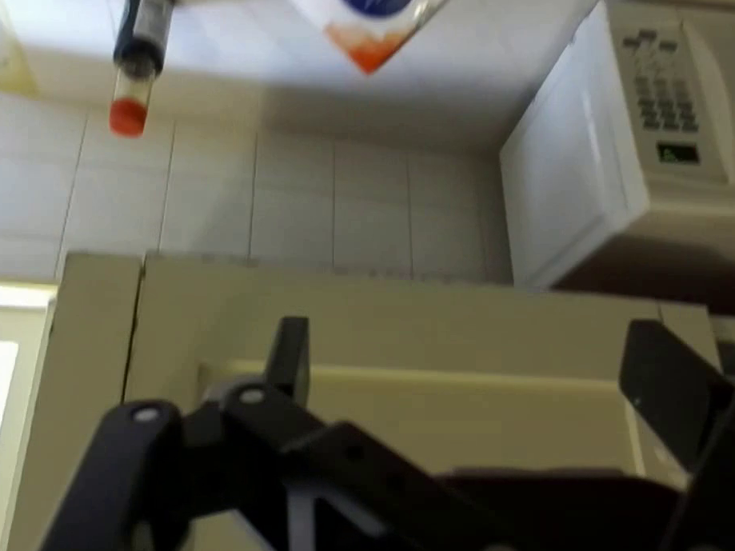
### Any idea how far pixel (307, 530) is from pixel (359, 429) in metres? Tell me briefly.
Looks like 0.019m.

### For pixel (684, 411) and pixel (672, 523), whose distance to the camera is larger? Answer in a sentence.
That's pixel (684, 411).

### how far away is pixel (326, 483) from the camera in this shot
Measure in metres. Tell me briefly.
Depth: 0.086m.

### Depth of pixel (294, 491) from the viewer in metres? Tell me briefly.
Maybe 0.095m.

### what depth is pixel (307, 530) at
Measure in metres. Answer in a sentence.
I'd say 0.099m.

